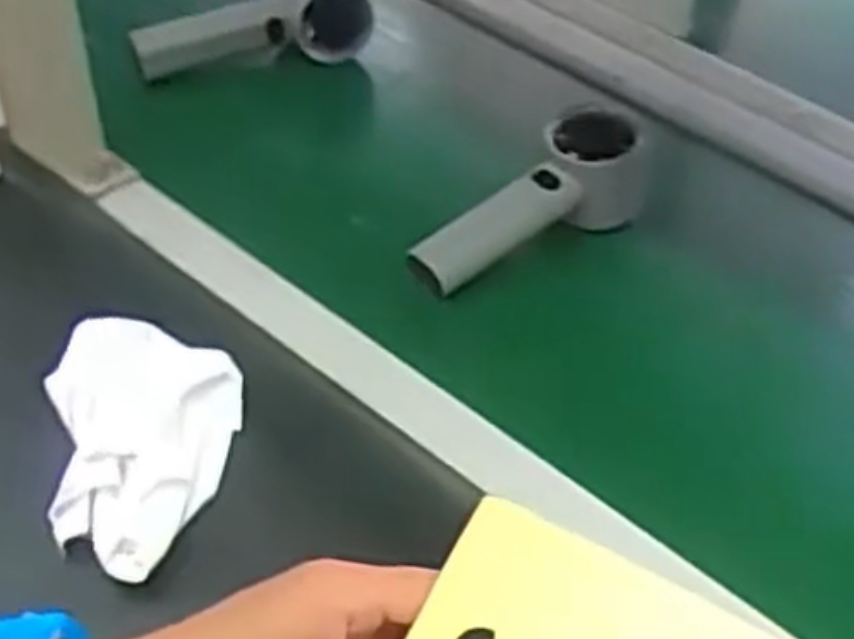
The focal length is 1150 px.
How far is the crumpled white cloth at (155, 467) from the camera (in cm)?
52.6
